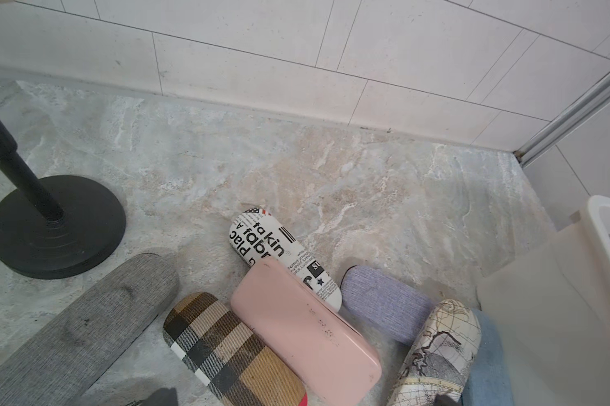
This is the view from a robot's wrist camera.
In this image, how far are the gripper's fingertips from the plaid case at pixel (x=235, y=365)?
[a] 18.2 cm
[b] 52.9 cm
[c] 10.7 cm
[d] 31.0 cm
a
